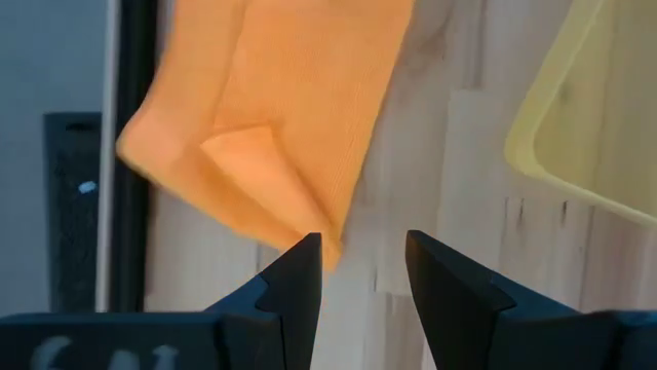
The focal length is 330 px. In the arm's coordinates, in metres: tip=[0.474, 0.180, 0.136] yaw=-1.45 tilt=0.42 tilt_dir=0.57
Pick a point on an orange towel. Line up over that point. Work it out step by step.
Orange towel: at (247, 133)
Spot straight below the gripper: (382, 219)
Offset right in the picture ≈ -0.092 m
Offset up in the picture ≈ 0.062 m
Picture right, in the arm's axes = (cos(yaw), sin(yaw)) = (cos(-1.45), sin(-1.45)) = (0.121, -0.993)
Picture up, in the arm's axes = (-sin(yaw), cos(yaw)) = (0.993, 0.121)
Move = offset right * picture right + offset up * picture up = -0.092 * (0.121, -0.993) + 0.062 * (0.993, 0.121) = (0.050, 0.099) m
Goal = tip + move = (0.474, 0.180) + (0.050, 0.099) = (0.524, 0.279) m
Distance to move = sqrt(0.050^2 + 0.099^2) = 0.111 m
Lined up already (within 0.02 m)? 0.111 >= 0.02, so no
